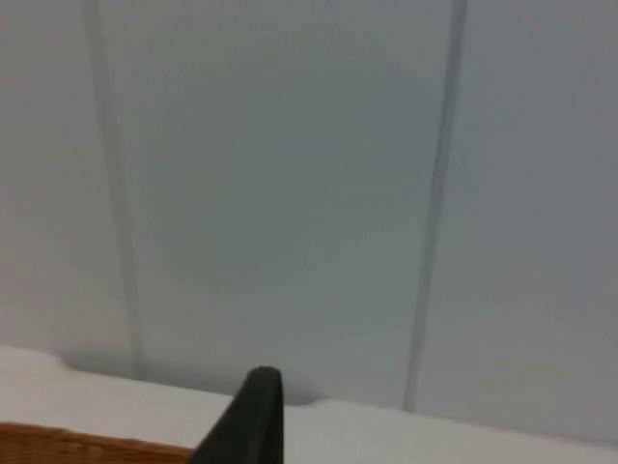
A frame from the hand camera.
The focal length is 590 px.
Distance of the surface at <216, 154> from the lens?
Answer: around 712mm
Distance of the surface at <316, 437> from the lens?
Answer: around 800mm
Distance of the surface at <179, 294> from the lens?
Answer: around 822mm
